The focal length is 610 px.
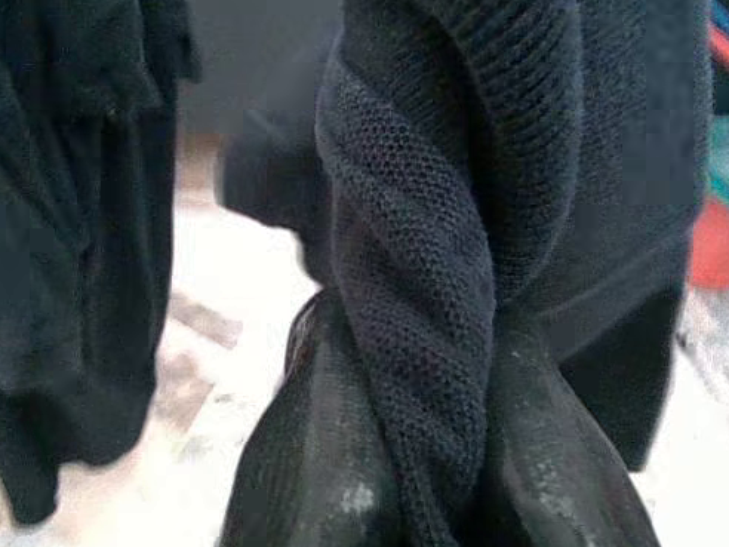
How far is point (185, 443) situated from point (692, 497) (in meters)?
0.732

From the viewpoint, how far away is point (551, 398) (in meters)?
0.062

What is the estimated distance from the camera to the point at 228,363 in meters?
0.923

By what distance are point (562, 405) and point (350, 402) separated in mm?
22

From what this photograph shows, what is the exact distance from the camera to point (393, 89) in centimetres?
6.3

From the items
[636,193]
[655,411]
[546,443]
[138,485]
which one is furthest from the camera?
[138,485]

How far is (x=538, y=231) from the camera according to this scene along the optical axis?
0.231 ft

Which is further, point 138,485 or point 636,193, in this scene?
point 138,485

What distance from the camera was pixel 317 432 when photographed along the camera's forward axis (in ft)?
0.187

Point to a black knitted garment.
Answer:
[480, 217]

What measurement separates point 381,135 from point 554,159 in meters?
0.019

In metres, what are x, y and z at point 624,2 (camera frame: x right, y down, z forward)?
(0.033, -0.034, 0.075)

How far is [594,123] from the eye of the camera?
0.083 metres

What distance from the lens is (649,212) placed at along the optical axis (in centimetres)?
10.2

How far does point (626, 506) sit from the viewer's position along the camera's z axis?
0.182ft

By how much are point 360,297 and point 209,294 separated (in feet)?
3.257

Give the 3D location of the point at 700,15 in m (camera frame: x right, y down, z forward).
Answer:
(0.047, -0.036, 0.082)

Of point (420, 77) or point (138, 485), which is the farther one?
point (138, 485)
